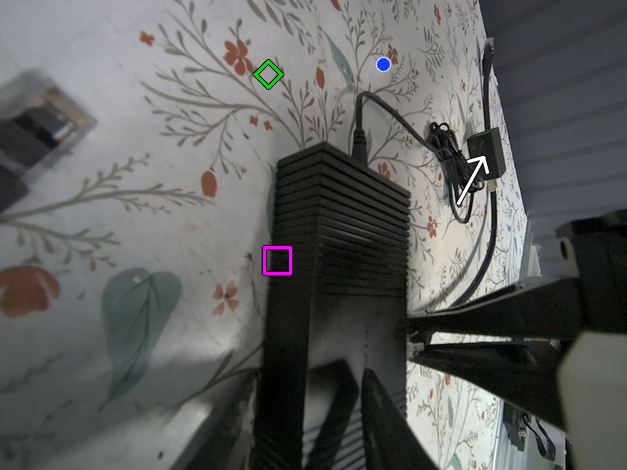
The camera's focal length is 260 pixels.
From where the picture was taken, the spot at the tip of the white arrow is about 295 mm away.
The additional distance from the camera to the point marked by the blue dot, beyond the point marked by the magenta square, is 80 mm.
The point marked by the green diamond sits 114 mm from the camera.
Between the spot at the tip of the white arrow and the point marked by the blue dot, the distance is 182 mm.
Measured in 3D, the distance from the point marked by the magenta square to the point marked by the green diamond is 75 mm.
